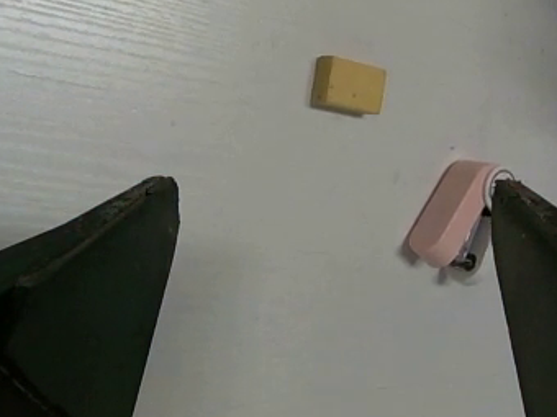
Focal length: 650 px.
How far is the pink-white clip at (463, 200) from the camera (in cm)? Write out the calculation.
True span: about 6.0 cm
Opposite edges: (436, 268), (480, 162)
Apparent span = sqrt((480 - 436)^2 + (268 - 162)^2) = 115 px
Depth = focal length * true span / apparent span = 650 * 6.0 / 115 = 33.9 cm
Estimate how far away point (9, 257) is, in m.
0.10
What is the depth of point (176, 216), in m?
0.15
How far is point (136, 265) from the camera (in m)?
0.12
